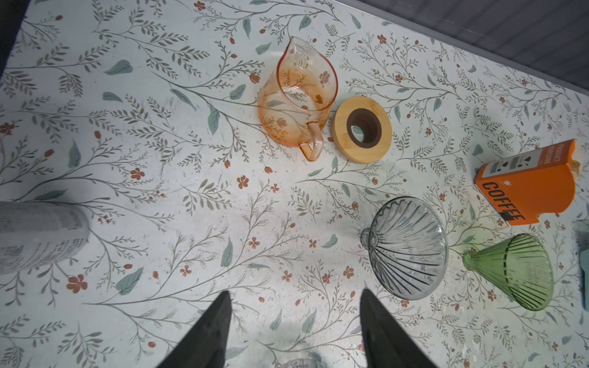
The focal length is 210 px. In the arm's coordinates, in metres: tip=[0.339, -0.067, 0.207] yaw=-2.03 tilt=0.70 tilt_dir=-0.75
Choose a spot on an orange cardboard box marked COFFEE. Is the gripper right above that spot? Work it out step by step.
Orange cardboard box marked COFFEE: at (529, 185)
Going straight down, the gripper lands at: (259, 254)
Error right in the image ~ 0.417 m
Error up in the image ~ 0.091 m
Image right, in the arm's axes = (cos(yaw), sin(yaw)) = (cos(-2.03), sin(-2.03)) = (-0.443, -0.896)
Image up, in the arm's axes = (-sin(yaw), cos(yaw)) = (0.896, -0.443)
Move = error right * image right + error up * image up = 0.417 * (-0.443, -0.896) + 0.091 * (0.896, -0.443) = (-0.103, -0.414) m
New position = tip + move = (0.339, -0.067) + (-0.103, -0.414) = (0.236, -0.481) m
Length of the move = sqrt((-0.103)**2 + (-0.414)**2) = 0.427 m
Lined up (within 0.02 m)? 0.427 >= 0.02, so no
